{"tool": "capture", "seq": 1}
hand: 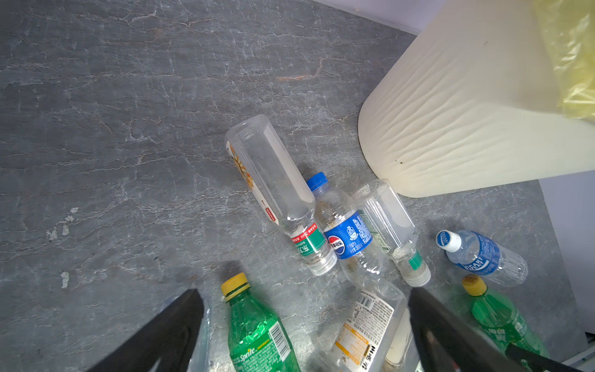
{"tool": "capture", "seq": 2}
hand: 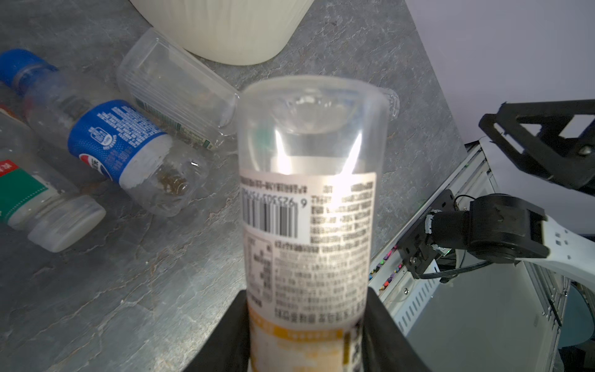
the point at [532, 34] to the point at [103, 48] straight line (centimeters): 68.2
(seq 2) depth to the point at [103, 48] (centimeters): 21.2
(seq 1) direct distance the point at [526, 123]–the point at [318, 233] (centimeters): 22.4
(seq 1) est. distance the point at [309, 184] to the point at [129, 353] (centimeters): 25.0
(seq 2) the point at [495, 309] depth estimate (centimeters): 46.9
